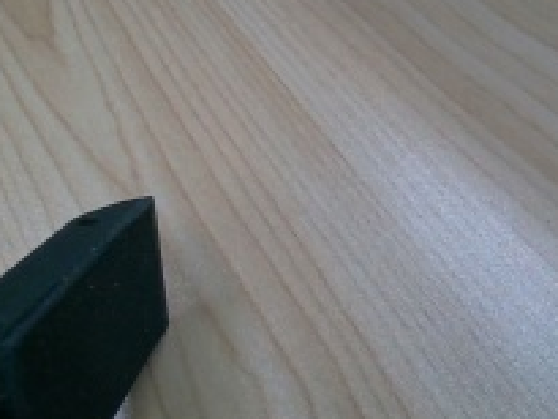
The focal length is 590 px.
Query: Depth estimate for the surface at (548,325), please. (Unit: meters) Roughly is fine. Tell me briefly.
Result: Roughly 0.12m from the viewpoint.
Query: Depth estimate for the surface at (534,14), please. (Unit: meters) Roughly is fine. Tell me briefly.
Result: Roughly 0.17m from the viewpoint.
Query: Depth estimate for the surface at (491,14), please. (Unit: meters) Roughly is fine. Tell me briefly.
Result: Roughly 0.17m from the viewpoint.
Query: Depth estimate for the surface at (1,371), please. (Unit: meters) Roughly is fine. Tell me briefly.
Result: Roughly 0.06m from the viewpoint.
Query: Depth estimate for the surface at (333,91), please. (Unit: meters) Roughly is fine. Tell me briefly.
Result: Roughly 0.16m from the viewpoint.
